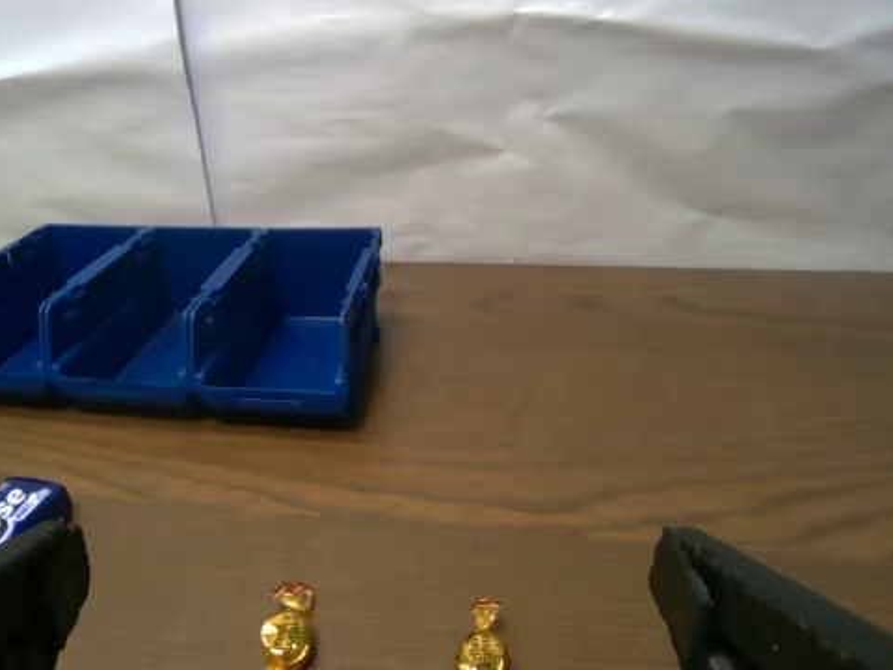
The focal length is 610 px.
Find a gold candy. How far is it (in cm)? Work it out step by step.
Position in the image: (287, 633)
Endpoints: (265, 624), (311, 626)
Apparent size = sqrt((311 - 265)^2 + (626 - 624)^2) = 46 px
Real size: about 2.0 cm
Distance from the camera = focal length * real size / apparent size = 610 * 2.0 / 46 = 26.5 cm
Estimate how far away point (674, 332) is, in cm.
47.7
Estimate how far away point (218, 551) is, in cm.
31.1
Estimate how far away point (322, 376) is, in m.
0.442
